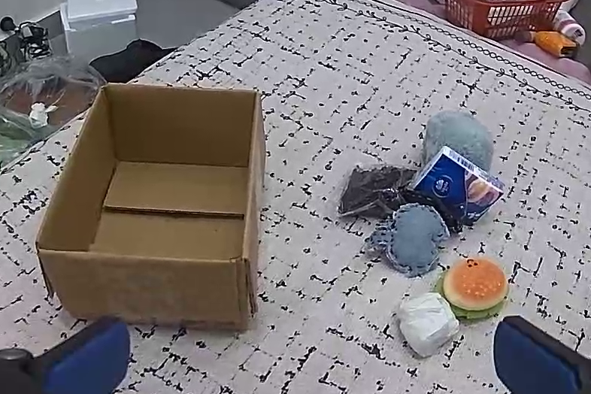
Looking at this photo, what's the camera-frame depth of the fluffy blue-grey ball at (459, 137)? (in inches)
~20.9 in.
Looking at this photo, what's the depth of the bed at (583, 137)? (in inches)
~25.6 in.
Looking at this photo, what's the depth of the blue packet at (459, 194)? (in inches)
~20.1 in.
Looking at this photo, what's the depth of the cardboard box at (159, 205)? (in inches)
~20.4 in.
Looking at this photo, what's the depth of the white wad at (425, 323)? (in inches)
~16.6 in.
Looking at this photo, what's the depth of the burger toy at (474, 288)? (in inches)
~17.6 in.
